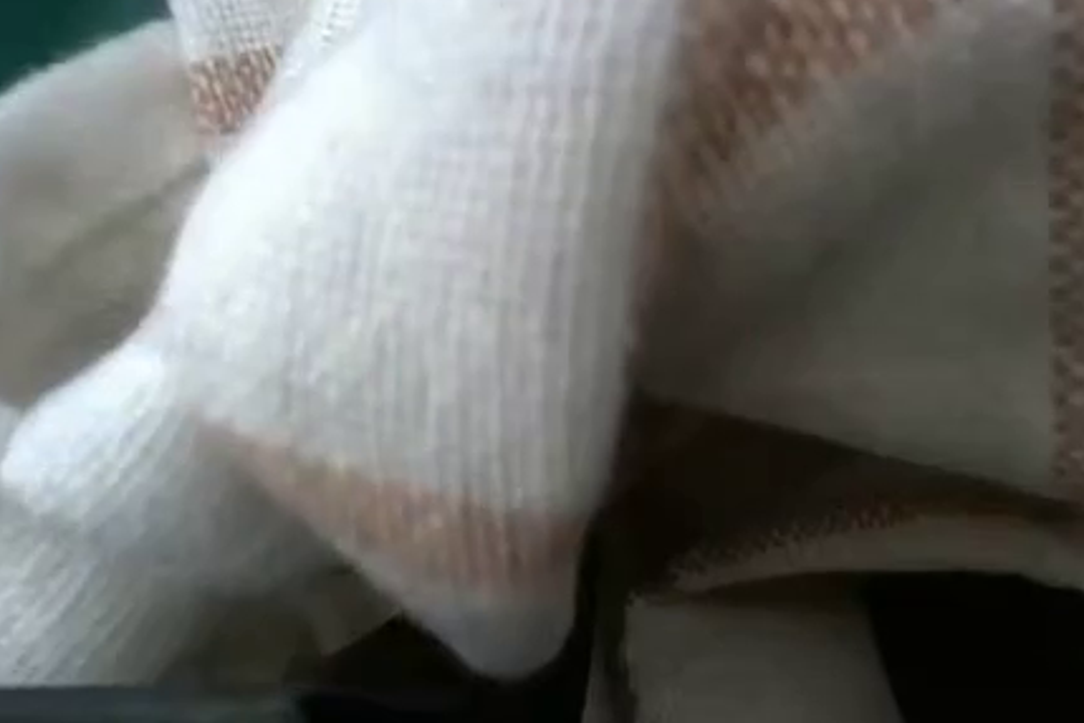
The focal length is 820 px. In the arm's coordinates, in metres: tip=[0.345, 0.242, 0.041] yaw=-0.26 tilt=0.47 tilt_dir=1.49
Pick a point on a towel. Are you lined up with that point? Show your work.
Towel: at (741, 259)
Spot straight below the gripper: (728, 527)
Offset right in the image ≈ 0.001 m
Offset up in the image ≈ 0.022 m
Image right, in the arm's axes = (cos(yaw), sin(yaw)) = (cos(-0.26), sin(-0.26)) = (0.966, -0.257)
Image up, in the arm's axes = (-sin(yaw), cos(yaw)) = (0.257, 0.966)
Move = offset right * image right + offset up * image up = 0.001 * (0.966, -0.257) + 0.022 * (0.257, 0.966) = (0.007, 0.021) m
Goal = tip + move = (0.345, 0.242) + (0.007, 0.021) = (0.352, 0.263) m
Length of the move = sqrt(0.007^2 + 0.021^2) = 0.022 m
Lined up (within 0.02 m)? 0.022 >= 0.02, so no
